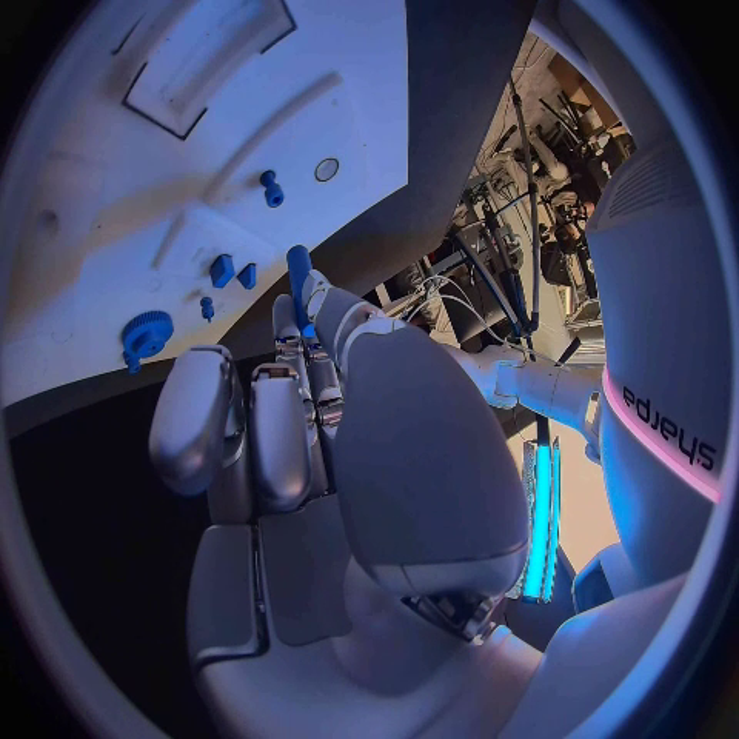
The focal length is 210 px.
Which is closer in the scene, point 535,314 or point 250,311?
point 250,311

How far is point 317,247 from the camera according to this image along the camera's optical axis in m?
0.27

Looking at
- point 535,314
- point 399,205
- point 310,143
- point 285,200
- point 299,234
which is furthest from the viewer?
point 535,314

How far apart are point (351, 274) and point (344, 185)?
0.27 metres

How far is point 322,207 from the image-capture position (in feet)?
0.62

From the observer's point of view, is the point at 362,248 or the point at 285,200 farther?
the point at 362,248

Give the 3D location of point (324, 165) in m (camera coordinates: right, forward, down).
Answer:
(-0.033, 0.139, -0.135)

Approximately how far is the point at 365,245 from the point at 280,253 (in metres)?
0.17

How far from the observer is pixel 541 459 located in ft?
1.54

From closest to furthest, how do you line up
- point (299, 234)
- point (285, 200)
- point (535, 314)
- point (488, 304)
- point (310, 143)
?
point (310, 143) → point (285, 200) → point (299, 234) → point (535, 314) → point (488, 304)

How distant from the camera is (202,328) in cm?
24.8

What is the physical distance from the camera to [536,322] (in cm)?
53.9

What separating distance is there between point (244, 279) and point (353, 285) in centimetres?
34.8

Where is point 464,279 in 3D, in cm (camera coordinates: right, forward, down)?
(75.4, 139.4, -53.5)

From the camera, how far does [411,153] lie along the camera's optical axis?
0.583 feet

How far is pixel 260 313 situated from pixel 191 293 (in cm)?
17.2

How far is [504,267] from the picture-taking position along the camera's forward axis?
1.851 feet

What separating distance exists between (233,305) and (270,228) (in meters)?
0.14

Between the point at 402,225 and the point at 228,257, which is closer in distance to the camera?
the point at 228,257

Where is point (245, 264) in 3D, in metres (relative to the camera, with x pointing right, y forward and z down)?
(-0.126, 0.191, -0.090)

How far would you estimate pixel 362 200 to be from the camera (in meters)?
0.22

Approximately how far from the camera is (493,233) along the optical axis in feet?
1.82

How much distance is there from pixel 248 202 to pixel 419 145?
7.05 inches
